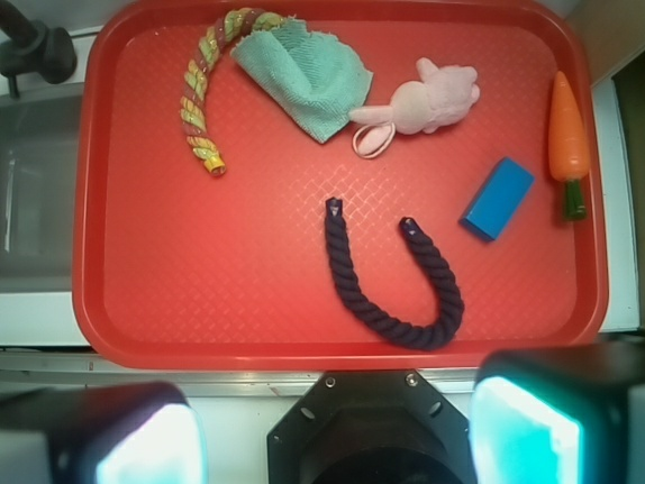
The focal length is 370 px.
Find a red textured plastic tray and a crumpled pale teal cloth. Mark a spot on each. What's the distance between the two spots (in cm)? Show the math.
Red textured plastic tray: at (170, 281), depth ≈ 28.5 cm
Crumpled pale teal cloth: at (309, 70), depth ≈ 26.9 cm
Difference across the image ≈ 19.1 cm
Depth difference = 28.5 - 26.9 = 1.6 cm
Total distance = √(difference across the image² + depth difference²) = √(19.1² + 1.6²) = 19.2 cm
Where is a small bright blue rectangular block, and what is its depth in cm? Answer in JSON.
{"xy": [499, 198], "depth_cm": 27.7}
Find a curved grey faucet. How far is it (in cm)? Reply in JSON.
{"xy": [33, 45], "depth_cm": 26.2}
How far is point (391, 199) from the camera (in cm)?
29.0
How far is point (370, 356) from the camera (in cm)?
27.1
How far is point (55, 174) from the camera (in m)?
0.29
